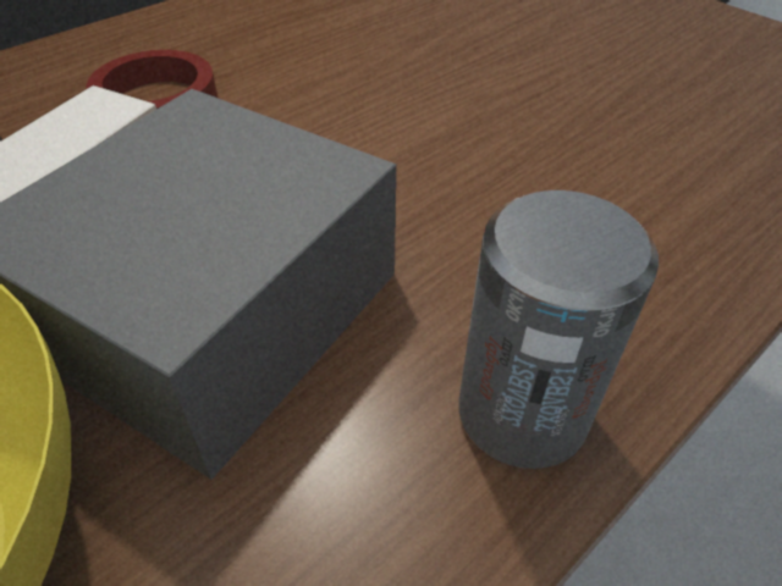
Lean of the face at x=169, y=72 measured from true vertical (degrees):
0
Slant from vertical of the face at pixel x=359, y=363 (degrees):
90
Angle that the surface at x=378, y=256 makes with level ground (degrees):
90
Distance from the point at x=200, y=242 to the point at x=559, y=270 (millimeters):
163
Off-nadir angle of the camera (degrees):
44
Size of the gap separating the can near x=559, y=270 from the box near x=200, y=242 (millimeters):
77
